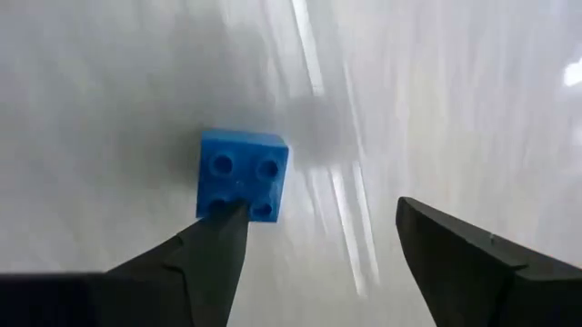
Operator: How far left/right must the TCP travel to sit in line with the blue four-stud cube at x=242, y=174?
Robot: Left by 1.1 inches.
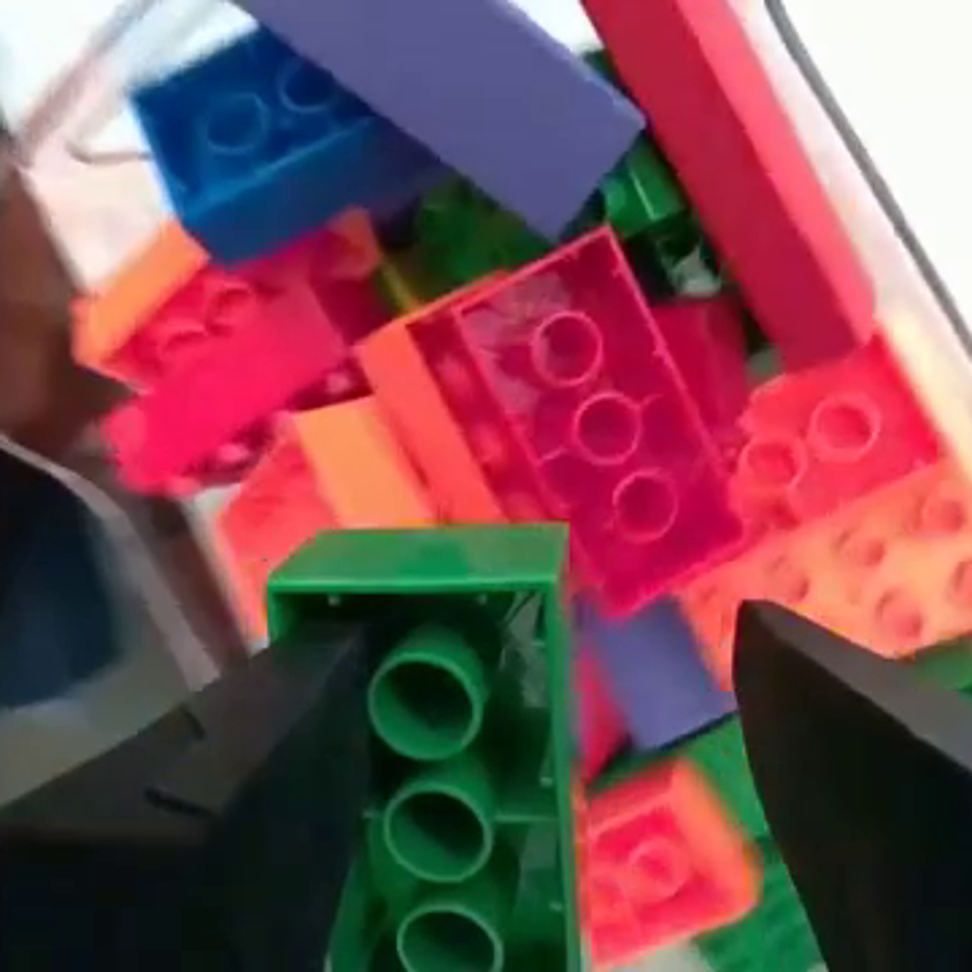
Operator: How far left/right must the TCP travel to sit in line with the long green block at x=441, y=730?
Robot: Left by 0.6 inches.
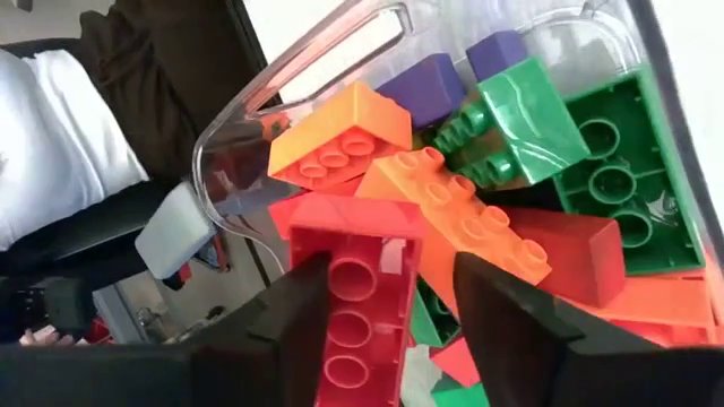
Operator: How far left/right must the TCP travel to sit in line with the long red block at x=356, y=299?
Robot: Left by 0.5 inches.
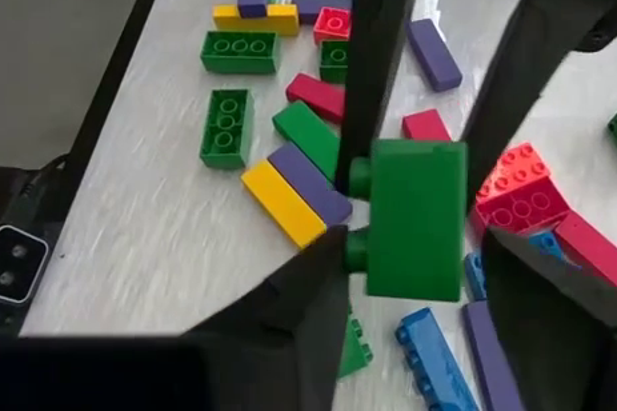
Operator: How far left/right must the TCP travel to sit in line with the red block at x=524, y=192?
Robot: Right by 4.1 inches.
